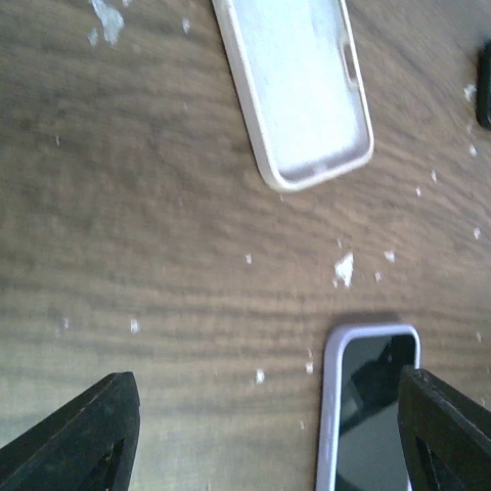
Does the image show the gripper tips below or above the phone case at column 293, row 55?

below

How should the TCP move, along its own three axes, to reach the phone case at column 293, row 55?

0.5 inches right, 3.0 inches up, 5.9 inches forward

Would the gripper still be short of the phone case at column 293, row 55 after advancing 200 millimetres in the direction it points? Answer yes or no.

no

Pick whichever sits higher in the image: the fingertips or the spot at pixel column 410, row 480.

the fingertips

